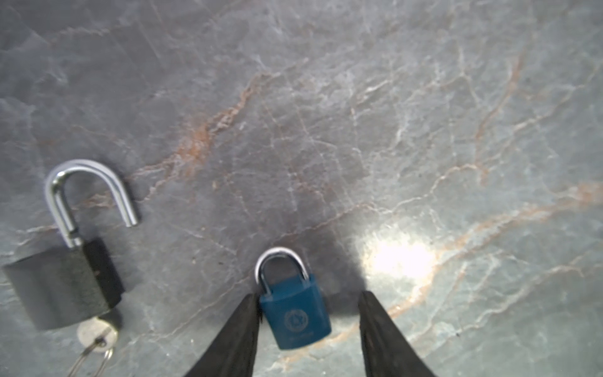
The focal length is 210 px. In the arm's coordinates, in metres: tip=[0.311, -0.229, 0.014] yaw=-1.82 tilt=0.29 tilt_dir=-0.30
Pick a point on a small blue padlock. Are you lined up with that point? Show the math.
Small blue padlock: at (295, 313)
Going straight down, the gripper lands at: (303, 308)
Gap right in the picture ≈ -0.004 m
Gap up in the picture ≈ 0.002 m
Picture right, in the arm's axes = (cos(yaw), sin(yaw)) = (cos(-1.82), sin(-1.82)) = (-0.247, -0.969)
Picture up, in the arm's axes = (-sin(yaw), cos(yaw)) = (0.969, -0.247)
Move = gap right · picture right + gap up · picture up = -0.004 · (-0.247, -0.969) + 0.002 · (0.969, -0.247) = (0.003, 0.003) m
Target = tip + move = (0.311, -0.229) + (0.003, 0.003) = (0.314, -0.226) m
Distance to move = √(0.003² + 0.003²) = 0.004 m
Lined up (within 0.02 m)? 0.004 < 0.02, so yes
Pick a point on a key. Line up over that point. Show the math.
Key: at (97, 336)
Going straight down, the gripper lands at: (303, 308)
Gap right in the picture ≈ -0.093 m
Gap up in the picture ≈ -0.013 m
Picture right, in the arm's axes = (cos(yaw), sin(yaw)) = (cos(-1.82), sin(-1.82)) = (-0.247, -0.969)
Picture up, in the arm's axes = (-sin(yaw), cos(yaw)) = (0.969, -0.247)
Move = gap right · picture right + gap up · picture up = -0.093 · (-0.247, -0.969) + (-0.013) · (0.969, -0.247) = (0.010, 0.093) m
Target = tip + move = (0.311, -0.229) + (0.010, 0.093) = (0.321, -0.136) m
Distance to move = √(0.010² + 0.093²) = 0.094 m
Lined up already (within 0.02 m)? 0.094 ≥ 0.02, so no
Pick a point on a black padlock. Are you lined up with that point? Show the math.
Black padlock: at (62, 286)
Going straight down, the gripper lands at: (303, 308)
Gap right in the picture ≈ -0.097 m
Gap up in the picture ≈ 0.015 m
Picture right, in the arm's axes = (cos(yaw), sin(yaw)) = (cos(-1.82), sin(-1.82)) = (-0.247, -0.969)
Picture up, in the arm's axes = (-sin(yaw), cos(yaw)) = (0.969, -0.247)
Move = gap right · picture right + gap up · picture up = -0.097 · (-0.247, -0.969) + 0.015 · (0.969, -0.247) = (0.038, 0.090) m
Target = tip + move = (0.311, -0.229) + (0.038, 0.090) = (0.349, -0.139) m
Distance to move = √(0.038² + 0.090²) = 0.098 m
Lined up (within 0.02 m)? 0.098 ≥ 0.02, so no
